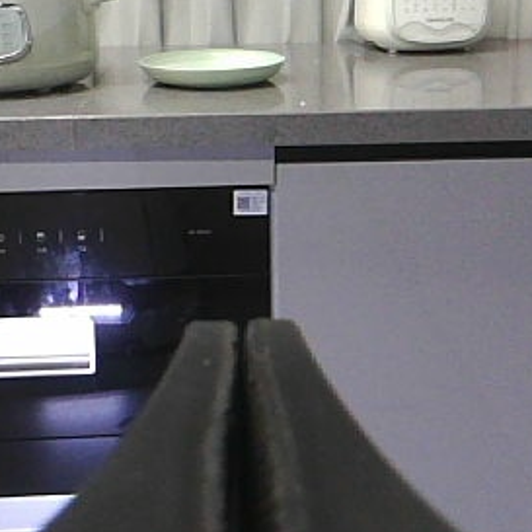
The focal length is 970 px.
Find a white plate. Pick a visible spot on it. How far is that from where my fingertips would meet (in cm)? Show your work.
Where the fingertips would meet: pixel (245, 393), depth ≈ 12.0 cm
White plate: pixel (193, 65), depth ≈ 134.2 cm
Ahead = object depth - fingertip depth = 134.2 - 12.0 = 122.2 cm
Right of the fingertips ≈ -7.0 cm
Down from the fingertips ≈ -14.9 cm
Distance = √(ahead² + right² + down²) = √(122.2² + (-7.0)² + (-14.9)²) = 123.3 cm
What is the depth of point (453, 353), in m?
1.185
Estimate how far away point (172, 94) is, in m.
1.214
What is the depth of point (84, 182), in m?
1.117
